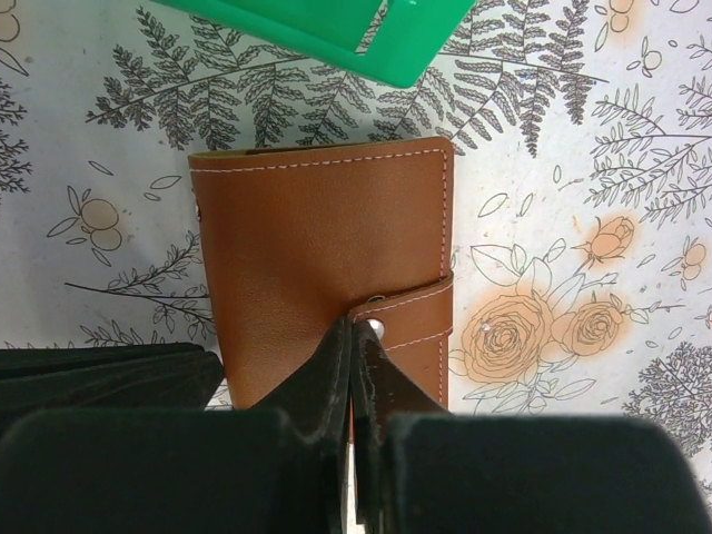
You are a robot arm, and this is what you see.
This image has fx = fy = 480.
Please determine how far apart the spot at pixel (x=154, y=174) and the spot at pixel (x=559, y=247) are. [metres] around 0.145 metres
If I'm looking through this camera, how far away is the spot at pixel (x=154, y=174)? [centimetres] around 14.3 centimetres
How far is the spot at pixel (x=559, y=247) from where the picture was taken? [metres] around 0.184 metres
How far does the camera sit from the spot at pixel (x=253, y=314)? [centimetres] around 15.1 centimetres
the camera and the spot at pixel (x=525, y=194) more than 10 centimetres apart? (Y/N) Y
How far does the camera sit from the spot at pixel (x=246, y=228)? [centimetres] around 14.0 centimetres
